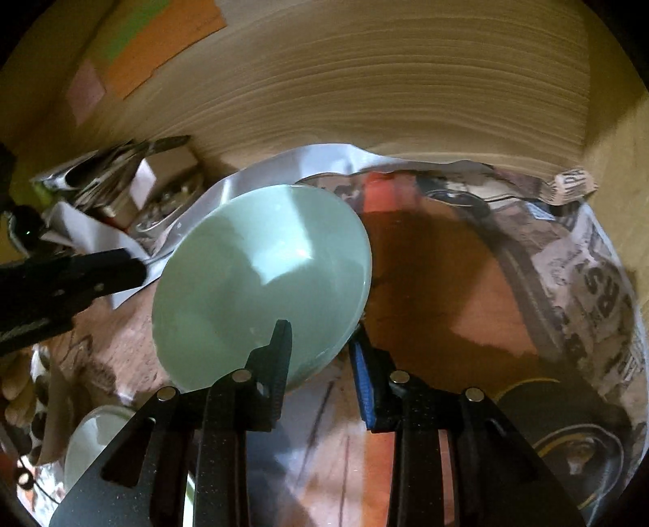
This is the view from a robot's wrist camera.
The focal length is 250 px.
Work out how far point x=174, y=118 is from the camera's viewpoint. In cm, please. Tell me briefly.
The camera is separated from point x=174, y=118 by 22.7 centimeters.
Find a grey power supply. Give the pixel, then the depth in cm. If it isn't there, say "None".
None
Judging by depth only, is point x=236, y=75 nearer to the viewer than point x=133, y=213?
yes
Is there a pale green bowl in view?
yes
